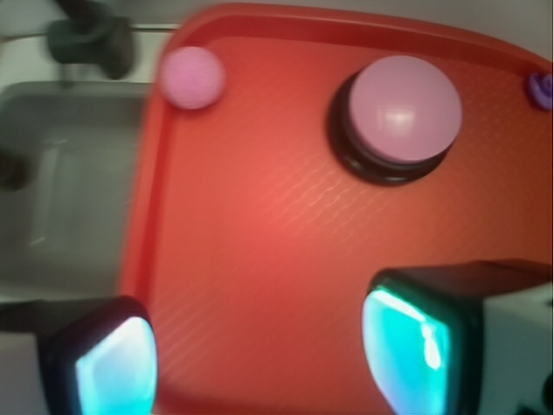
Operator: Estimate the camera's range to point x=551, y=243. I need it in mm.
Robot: 210 mm
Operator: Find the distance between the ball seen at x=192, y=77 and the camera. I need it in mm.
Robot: 197 mm
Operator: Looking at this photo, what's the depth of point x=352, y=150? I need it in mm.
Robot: 201 mm
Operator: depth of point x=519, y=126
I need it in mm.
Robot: 218 mm
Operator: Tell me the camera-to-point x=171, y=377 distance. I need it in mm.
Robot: 208 mm
